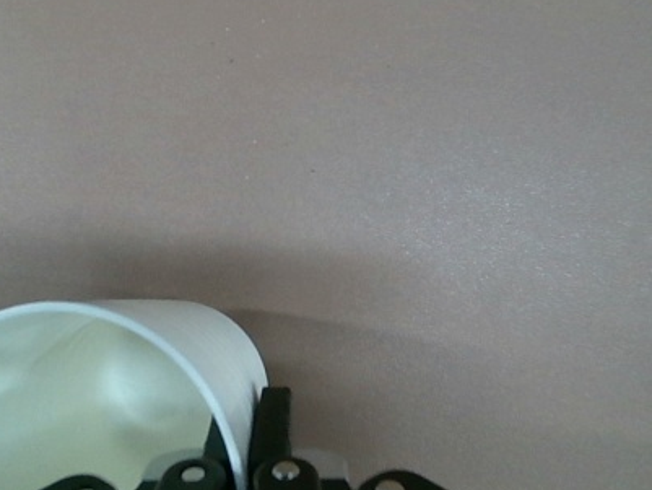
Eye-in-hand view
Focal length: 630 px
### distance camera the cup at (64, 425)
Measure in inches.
7

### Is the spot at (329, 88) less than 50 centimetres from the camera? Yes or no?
Yes.

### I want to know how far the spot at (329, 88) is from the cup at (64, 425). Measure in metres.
0.14

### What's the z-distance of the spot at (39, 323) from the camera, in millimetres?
159

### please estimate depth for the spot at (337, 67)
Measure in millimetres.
217

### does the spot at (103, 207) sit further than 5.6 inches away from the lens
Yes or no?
Yes.

